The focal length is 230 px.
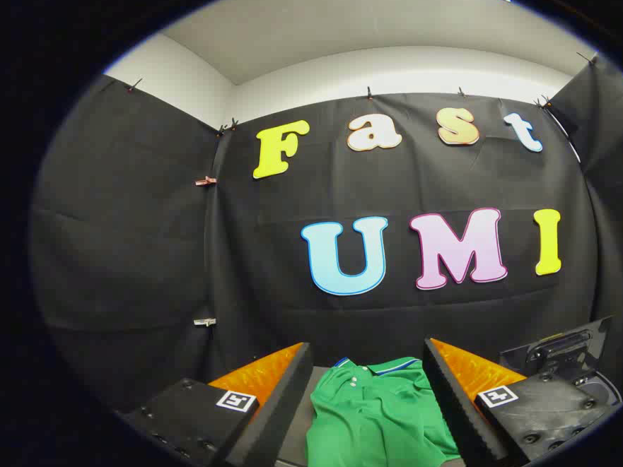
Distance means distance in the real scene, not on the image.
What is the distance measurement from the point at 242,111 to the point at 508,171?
1.436m

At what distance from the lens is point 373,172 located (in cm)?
85.8

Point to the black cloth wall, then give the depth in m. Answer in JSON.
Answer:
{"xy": [403, 315], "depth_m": 0.747}

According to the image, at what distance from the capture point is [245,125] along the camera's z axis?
112.1cm

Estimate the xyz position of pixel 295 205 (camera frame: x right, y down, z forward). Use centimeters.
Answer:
(-6.9, -12.7, 93.5)

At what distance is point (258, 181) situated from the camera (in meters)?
1.014

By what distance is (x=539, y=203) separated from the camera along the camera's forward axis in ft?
1.976

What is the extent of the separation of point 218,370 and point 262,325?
1.168 ft

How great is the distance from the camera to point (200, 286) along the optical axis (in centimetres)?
90.9

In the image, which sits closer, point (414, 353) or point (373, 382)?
point (373, 382)

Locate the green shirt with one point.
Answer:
(375, 425)

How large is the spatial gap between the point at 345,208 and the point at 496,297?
27.93 inches

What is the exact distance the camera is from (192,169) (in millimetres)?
970

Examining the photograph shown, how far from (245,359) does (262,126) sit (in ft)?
4.178

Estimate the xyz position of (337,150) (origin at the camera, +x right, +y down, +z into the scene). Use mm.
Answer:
(93, -404, 917)

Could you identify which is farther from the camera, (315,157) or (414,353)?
(315,157)

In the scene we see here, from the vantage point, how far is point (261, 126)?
3.535 ft

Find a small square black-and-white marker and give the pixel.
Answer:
[236, 400]

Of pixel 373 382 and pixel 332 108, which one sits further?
pixel 332 108

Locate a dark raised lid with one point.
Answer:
(560, 351)

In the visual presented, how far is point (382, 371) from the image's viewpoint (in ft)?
0.935
